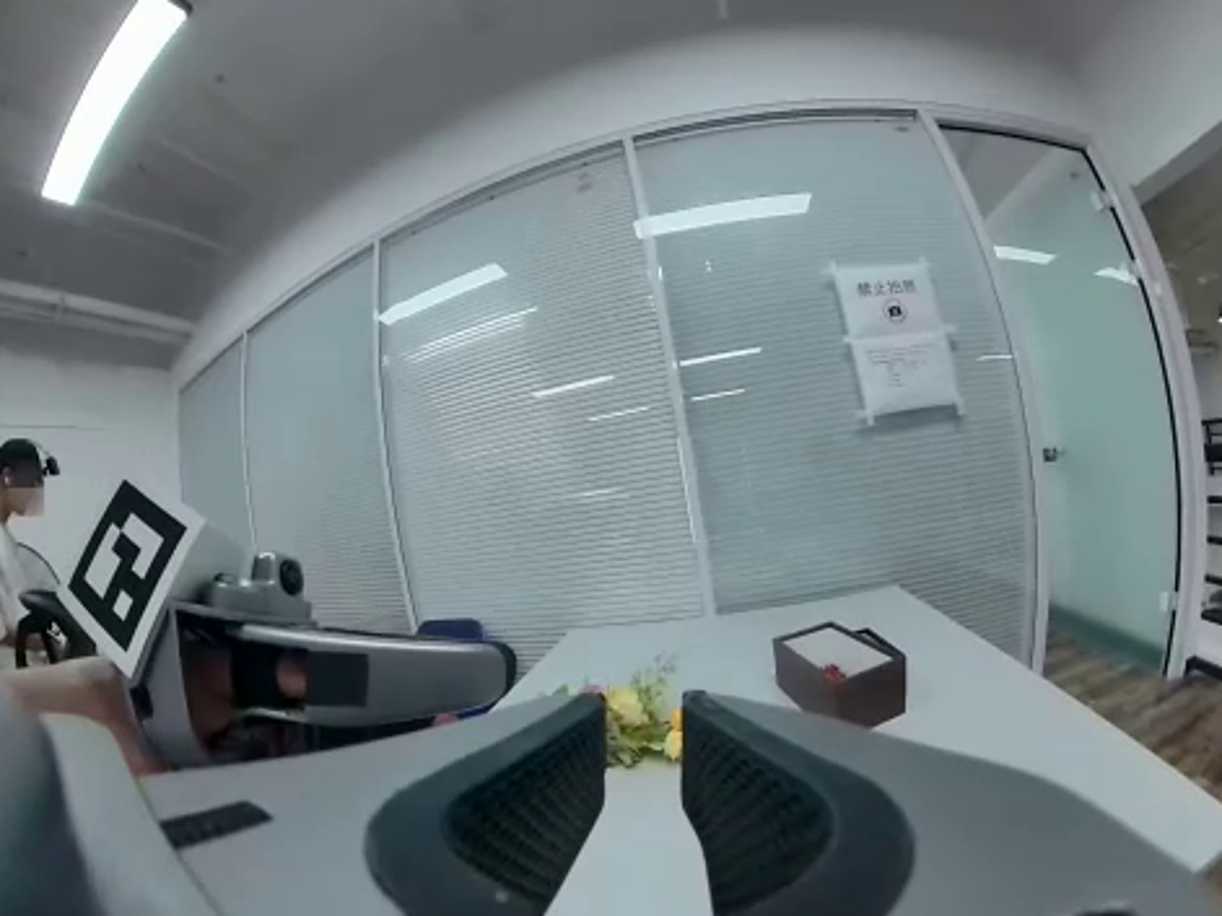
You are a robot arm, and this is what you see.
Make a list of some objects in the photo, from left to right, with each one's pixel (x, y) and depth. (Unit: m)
1. yellow flower bouquet: [644, 722], 0.530 m
2. brown box: [873, 699], 0.476 m
3. white paper sign: [898, 341], 0.987 m

